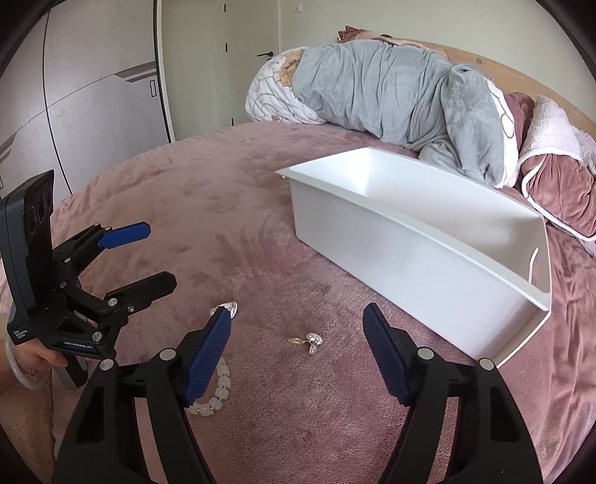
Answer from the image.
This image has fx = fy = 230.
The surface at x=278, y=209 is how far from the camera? ~0.375 meters.
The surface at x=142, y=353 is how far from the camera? ~0.175 meters.
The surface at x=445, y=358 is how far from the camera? ~0.158 meters.
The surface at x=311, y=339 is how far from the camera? ~0.181 meters.
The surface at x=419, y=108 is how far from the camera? ~0.545 meters.
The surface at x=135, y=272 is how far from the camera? ~0.258 meters.
